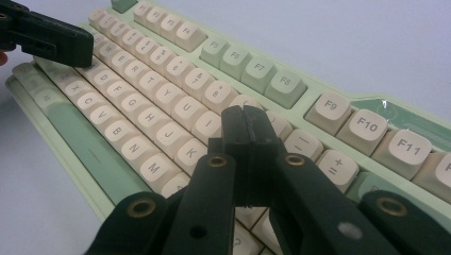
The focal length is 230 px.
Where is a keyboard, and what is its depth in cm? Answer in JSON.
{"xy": [124, 114], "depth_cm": 14.9}
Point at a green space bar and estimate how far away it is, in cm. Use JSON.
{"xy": [118, 179], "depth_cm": 12.4}
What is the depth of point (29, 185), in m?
0.16
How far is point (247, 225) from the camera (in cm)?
10.4
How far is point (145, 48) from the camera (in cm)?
17.0
